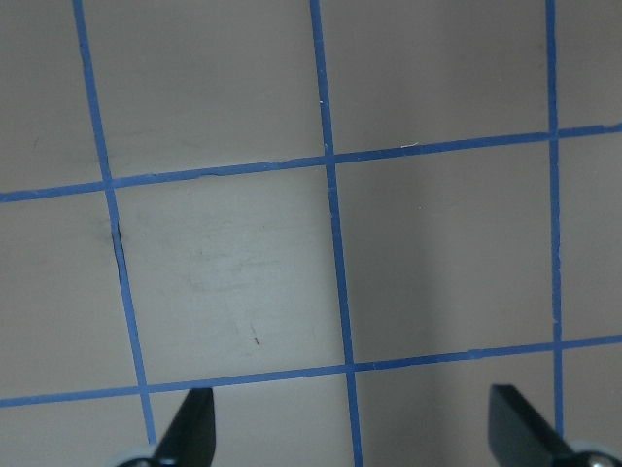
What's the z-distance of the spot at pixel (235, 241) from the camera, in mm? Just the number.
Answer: 497
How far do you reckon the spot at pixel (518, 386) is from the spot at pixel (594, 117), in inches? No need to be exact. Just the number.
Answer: 12
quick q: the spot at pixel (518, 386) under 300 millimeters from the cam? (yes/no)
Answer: No
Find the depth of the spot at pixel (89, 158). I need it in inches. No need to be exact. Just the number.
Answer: 19
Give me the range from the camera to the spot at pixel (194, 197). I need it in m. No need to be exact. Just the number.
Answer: 0.49
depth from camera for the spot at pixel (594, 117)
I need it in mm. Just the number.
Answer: 480
